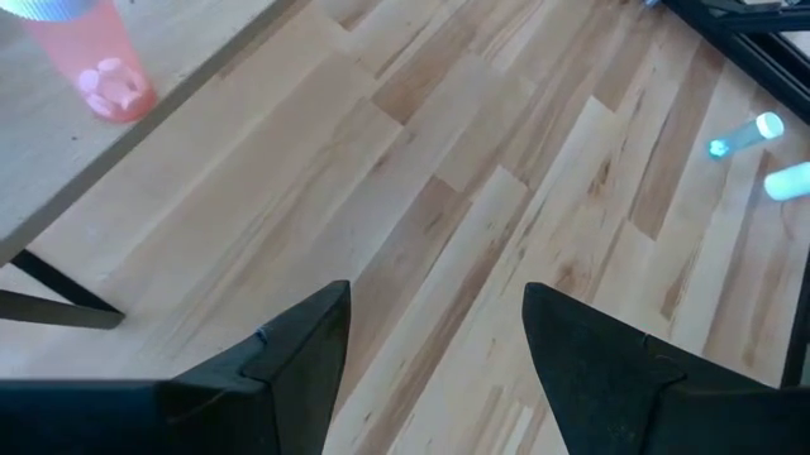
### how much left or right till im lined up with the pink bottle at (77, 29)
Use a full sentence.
The arm's lateral step to align the jaws with the pink bottle at (77, 29) is 4.0 in to the left.

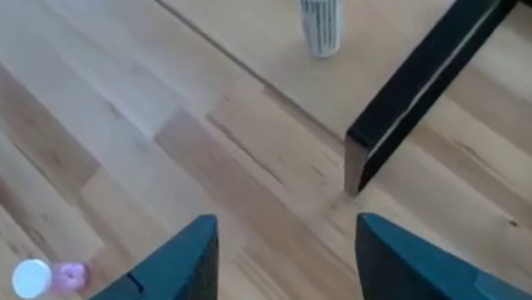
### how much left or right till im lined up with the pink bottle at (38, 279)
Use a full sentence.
The arm's lateral step to align the jaws with the pink bottle at (38, 279) is 6.3 in to the left.

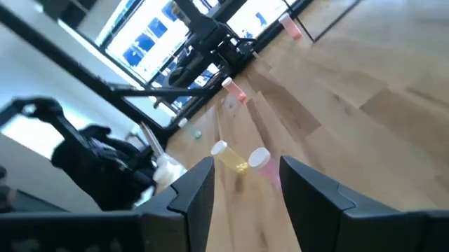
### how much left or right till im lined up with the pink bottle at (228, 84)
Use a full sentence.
The arm's lateral step to align the jaws with the pink bottle at (228, 84) is 0.5 in to the left.

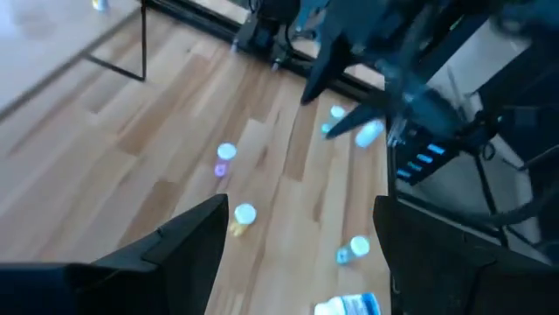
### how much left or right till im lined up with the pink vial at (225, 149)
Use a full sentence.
The arm's lateral step to align the jaws with the pink vial at (225, 149) is 3.7 in to the left.

